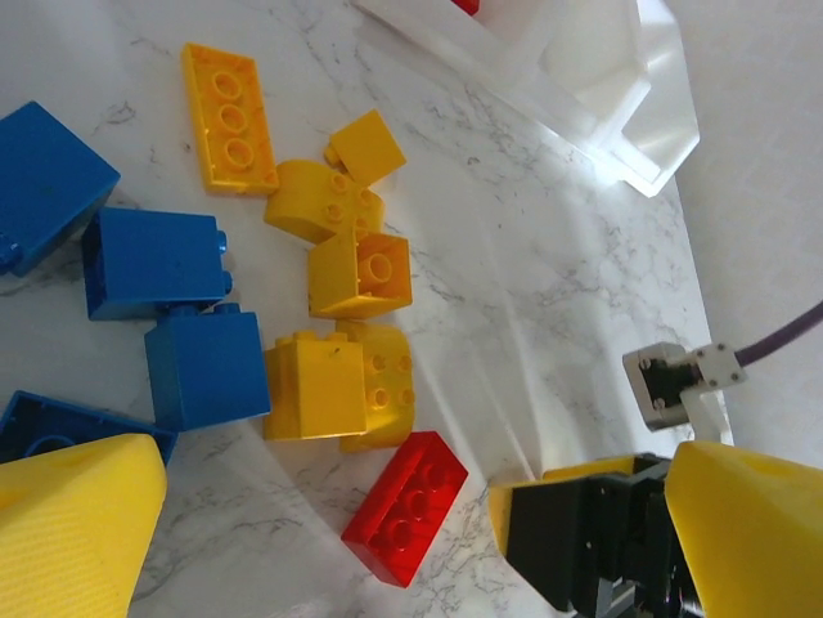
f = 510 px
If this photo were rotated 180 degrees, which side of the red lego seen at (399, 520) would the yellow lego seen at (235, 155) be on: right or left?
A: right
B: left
A: right
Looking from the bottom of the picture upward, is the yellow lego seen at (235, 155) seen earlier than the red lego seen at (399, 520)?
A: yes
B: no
B: no
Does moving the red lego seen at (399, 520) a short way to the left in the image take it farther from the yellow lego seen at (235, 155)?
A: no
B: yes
A: no
